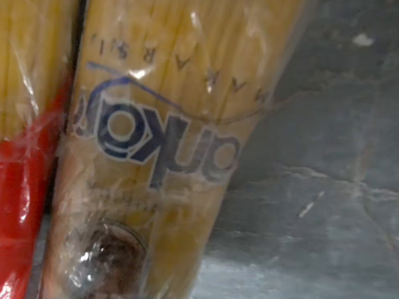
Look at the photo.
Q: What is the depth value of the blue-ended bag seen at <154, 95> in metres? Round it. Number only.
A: 0.08
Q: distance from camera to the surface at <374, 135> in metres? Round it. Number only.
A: 0.13
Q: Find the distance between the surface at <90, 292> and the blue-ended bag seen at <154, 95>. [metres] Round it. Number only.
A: 0.07
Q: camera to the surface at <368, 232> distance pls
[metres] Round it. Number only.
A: 0.14
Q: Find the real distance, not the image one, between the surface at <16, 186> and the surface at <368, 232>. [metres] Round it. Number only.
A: 0.14
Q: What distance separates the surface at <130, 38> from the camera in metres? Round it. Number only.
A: 0.08
